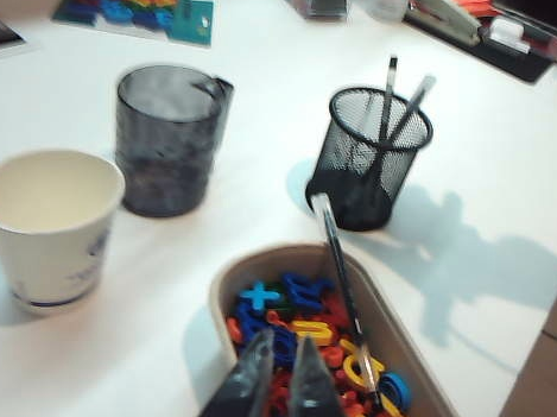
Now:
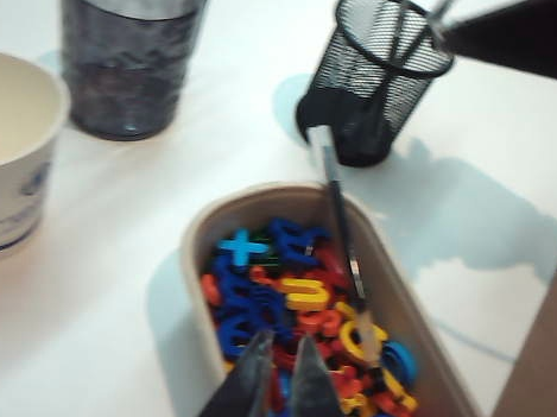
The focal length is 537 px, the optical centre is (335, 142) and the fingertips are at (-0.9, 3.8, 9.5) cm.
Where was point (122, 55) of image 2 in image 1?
[163, 149]
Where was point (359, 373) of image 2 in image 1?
[360, 398]
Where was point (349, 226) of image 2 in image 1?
[348, 275]
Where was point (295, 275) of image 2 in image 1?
[304, 318]
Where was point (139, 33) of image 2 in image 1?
[176, 132]
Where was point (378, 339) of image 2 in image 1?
[376, 370]
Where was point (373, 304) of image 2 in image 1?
[372, 341]
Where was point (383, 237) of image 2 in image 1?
[378, 284]
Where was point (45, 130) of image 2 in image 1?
[107, 203]
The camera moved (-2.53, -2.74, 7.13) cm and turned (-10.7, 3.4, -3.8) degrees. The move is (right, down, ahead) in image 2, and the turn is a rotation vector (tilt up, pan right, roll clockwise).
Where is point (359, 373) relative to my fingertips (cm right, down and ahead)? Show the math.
In image 1: (360, 398)
Lens distortion: small
With the camera's turn undone = (360, 398) rotated by (10.7, -3.4, 3.8) degrees = (315, 284)
Disparity in y = 284 - 373 = -89 px
Pixels from centre = 284 - 142 = 142 px
Depth = (focal length · move down - pixels from centre · move ahead) / disparity = (537 · (-2.74) - 142 · 7.13) / (-89) = (-1471.38 - 1012.46) / (-89) = -2483.84 / (-89) = 27.9 cm
Right of the camera = (x - centre x) · depth / focal length = (359 - 335) · 27.9 / 537 = 1.2 cm
Down from the camera = (y - centre y) · depth / focal length = (373 - 142) · 27.9 / 537 = 12.0 cm
From the fingertips = (right, down, depth) - fingertips = (1.2, 12.0, 27.9) - (-0.9, 3.8, 9.5) = (2.1, 8.2, 18.4) cm
Is that point where the fingertips would close? no
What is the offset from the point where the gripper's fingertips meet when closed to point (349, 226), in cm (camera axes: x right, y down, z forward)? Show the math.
In image 1: (348, 275)
Lens distortion: small
With the camera's turn undone = (348, 275) rotated by (10.7, -3.4, 3.8) degrees = (311, 172)
Disparity in y = 172 - 226 = -54 px
Pixels from centre = 172 - 142 = 30 px
Depth = (focal length · move down - pixels from centre · move ahead) / disparity = (537 · (-2.74) - 30 · 7.13) / (-54) = (-1471.38 - 213.9) / (-54) = -1685.28 / (-54) = 31.2 cm
Right of the camera = (x - centre x) · depth / focal length = (349 - 335) · 31.2 / 537 = 0.8 cm
Down from the camera = (y - centre y) · depth / focal length = (226 - 142) · 31.2 / 537 = 4.9 cm
From the fingertips = (right, down, depth) - fingertips = (0.8, 4.9, 31.2) - (-0.9, 3.8, 9.5) = (1.7, 1.1, 21.7) cm
Is that point where the fingertips would close? no
